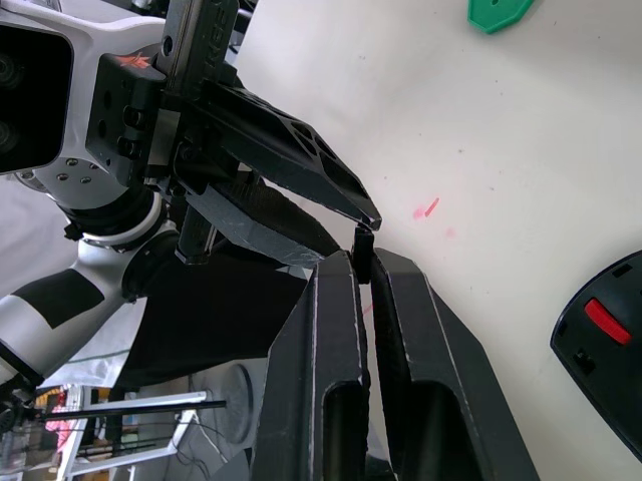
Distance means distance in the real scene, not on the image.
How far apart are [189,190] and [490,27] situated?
7.72 inches

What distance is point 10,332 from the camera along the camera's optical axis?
26.2cm

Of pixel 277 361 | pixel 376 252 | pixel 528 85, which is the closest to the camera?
pixel 277 361

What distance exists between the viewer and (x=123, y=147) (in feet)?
0.408

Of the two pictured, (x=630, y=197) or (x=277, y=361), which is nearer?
(x=277, y=361)

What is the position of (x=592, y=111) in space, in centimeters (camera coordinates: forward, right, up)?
(17.4, 12.4, 5.8)

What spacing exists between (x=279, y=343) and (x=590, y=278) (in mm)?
162

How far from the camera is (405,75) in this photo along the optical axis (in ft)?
0.902

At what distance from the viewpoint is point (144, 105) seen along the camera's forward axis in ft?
0.378

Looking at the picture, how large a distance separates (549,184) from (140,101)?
17.9cm

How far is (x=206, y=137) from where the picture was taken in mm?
125

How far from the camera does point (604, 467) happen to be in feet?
0.506

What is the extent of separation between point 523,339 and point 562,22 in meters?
0.159

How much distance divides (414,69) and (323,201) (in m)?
0.208

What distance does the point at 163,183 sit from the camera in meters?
0.134

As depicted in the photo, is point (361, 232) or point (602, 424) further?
point (602, 424)

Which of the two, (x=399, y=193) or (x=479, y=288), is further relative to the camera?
(x=399, y=193)

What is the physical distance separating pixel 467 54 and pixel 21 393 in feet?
1.175

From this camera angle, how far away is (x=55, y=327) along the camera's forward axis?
279mm

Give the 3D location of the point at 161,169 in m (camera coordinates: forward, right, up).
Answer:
(0.131, -0.054, 0.023)

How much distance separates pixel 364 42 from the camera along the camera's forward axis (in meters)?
0.319

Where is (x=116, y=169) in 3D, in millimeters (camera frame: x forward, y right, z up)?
(127, -67, 22)

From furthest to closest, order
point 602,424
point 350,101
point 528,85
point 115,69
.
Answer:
point 350,101 → point 528,85 → point 602,424 → point 115,69
